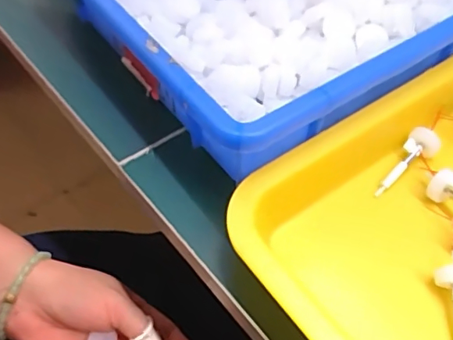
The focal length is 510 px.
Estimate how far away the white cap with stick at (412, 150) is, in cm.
31.4
